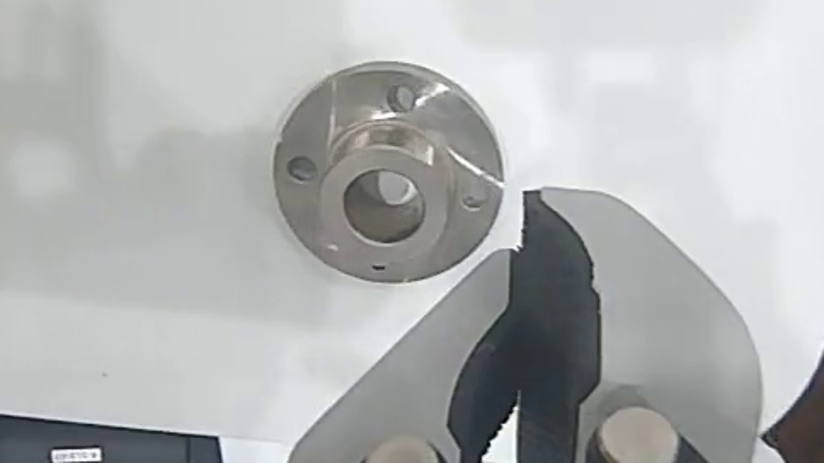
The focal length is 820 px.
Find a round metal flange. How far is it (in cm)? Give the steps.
Location: (383, 159)
Opposite edges: (274, 172), (501, 172)
Apparent size = 501 - 274 = 227 px
Actual size ≈ 5.5 cm
Depth = focal length · actual size / apparent size = 820 · 5.5 / 227 = 19.9 cm
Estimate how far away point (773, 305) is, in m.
0.23
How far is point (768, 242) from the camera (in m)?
0.22
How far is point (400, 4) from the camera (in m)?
0.19
